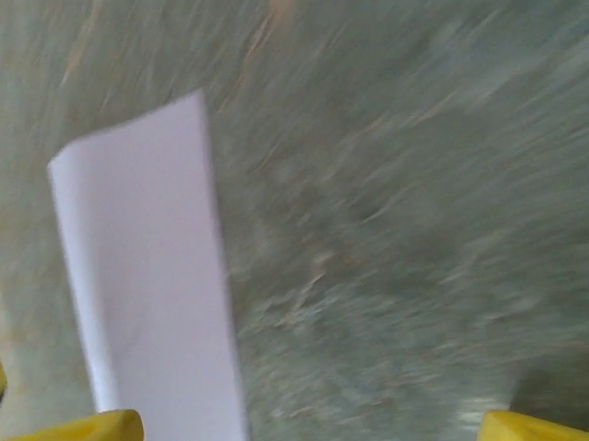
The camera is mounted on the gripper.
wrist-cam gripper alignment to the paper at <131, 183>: Left 8.1 cm, up 1.3 cm
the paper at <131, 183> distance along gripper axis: 13.4 cm
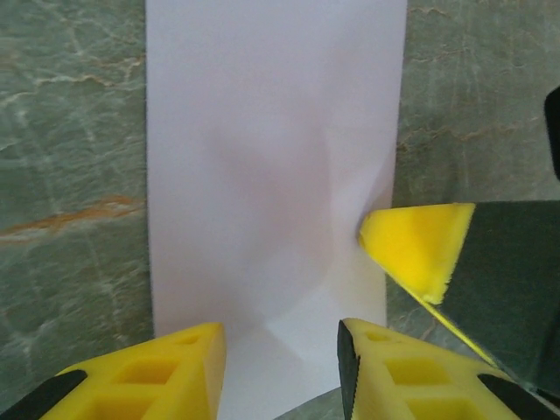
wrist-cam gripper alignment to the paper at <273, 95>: Left 0.3 cm, up 5.7 cm
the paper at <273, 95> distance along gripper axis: 4.5 cm
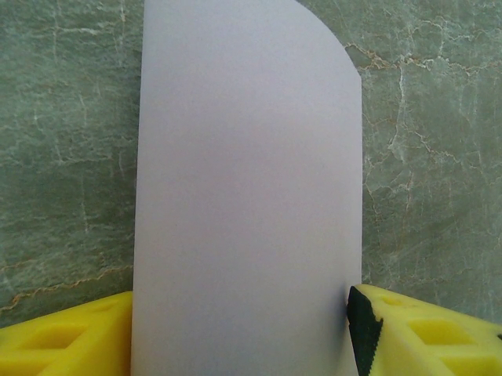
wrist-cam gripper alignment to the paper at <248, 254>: Left 0.1 cm, up 2.6 cm
